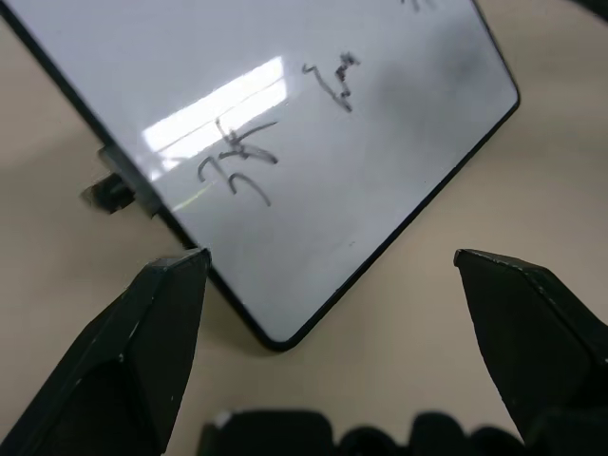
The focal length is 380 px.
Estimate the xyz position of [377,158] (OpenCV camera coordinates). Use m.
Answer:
(0.043, -0.042, 0.217)

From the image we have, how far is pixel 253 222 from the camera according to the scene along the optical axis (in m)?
0.171

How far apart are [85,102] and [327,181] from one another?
11.2cm

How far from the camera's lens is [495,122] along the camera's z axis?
282 millimetres

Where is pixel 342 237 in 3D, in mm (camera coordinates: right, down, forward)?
(20, 4, 197)

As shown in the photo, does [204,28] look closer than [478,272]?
No

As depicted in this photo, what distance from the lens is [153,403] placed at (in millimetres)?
66

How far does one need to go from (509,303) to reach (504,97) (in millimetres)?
271

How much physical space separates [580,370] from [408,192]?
173mm

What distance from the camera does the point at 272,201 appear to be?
0.178m

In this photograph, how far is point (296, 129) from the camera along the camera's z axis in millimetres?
190

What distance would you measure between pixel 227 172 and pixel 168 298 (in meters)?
0.102

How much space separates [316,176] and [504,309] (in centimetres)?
12.7

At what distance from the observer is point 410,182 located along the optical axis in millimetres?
229

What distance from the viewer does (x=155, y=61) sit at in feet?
0.509

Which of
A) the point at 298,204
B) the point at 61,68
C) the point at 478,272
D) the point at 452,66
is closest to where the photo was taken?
the point at 478,272

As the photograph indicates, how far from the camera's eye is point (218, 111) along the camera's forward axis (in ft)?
0.552

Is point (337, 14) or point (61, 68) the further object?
point (337, 14)

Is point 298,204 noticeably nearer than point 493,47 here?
Yes

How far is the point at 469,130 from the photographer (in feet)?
0.868

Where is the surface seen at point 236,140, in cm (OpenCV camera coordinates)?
(-3.1, -4.1, 17.1)

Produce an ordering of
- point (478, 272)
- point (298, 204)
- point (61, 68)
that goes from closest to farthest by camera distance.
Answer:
point (478, 272) → point (61, 68) → point (298, 204)

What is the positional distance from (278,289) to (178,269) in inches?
3.78
